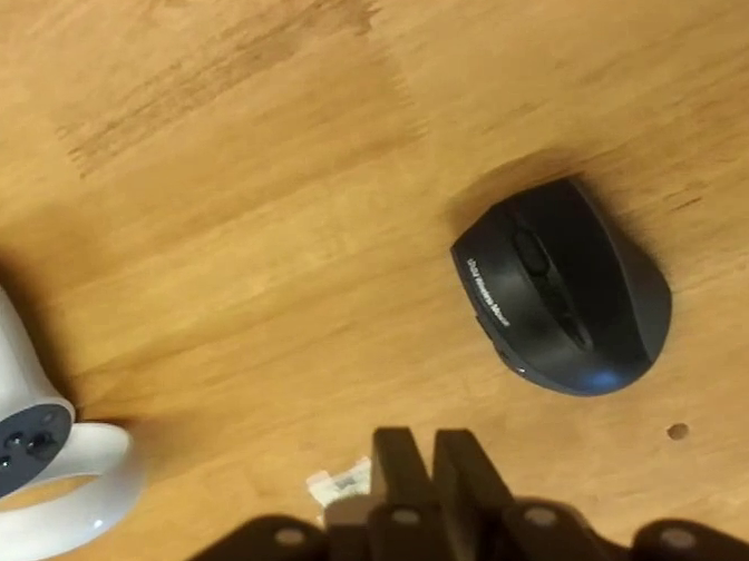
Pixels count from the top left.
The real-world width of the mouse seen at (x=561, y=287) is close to 7 cm.
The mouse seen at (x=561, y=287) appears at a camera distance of 31 cm.
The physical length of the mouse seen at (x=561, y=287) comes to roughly 9 cm.
